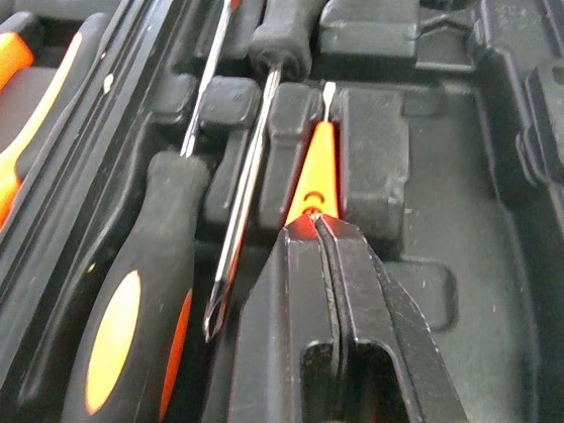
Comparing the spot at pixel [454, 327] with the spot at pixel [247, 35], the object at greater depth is the spot at pixel [247, 35].
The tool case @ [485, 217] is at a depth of 0.120 m.
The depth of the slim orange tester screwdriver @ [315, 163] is 0.113 m.
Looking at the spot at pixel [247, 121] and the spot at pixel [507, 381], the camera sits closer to the spot at pixel [507, 381].
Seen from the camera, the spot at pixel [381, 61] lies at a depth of 0.138 m.
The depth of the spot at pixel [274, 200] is 0.112 m.
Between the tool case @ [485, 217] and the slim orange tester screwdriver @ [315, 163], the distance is 0.055 m.
